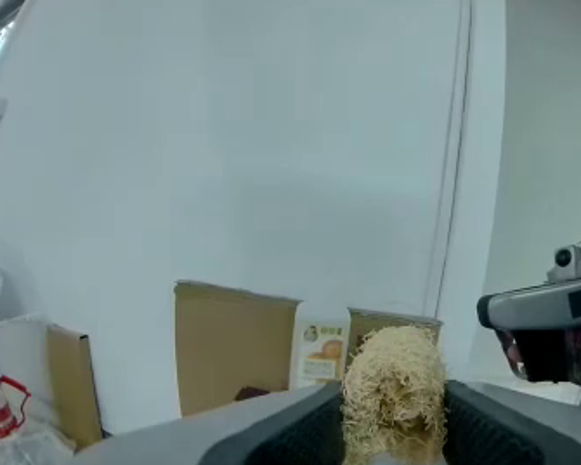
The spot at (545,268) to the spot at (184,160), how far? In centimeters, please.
115.2
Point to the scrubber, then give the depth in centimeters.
(392,396), 8.6cm
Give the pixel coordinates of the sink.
No sink in view
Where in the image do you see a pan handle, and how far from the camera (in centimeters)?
Not in view
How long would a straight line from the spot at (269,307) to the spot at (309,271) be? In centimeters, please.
11.9
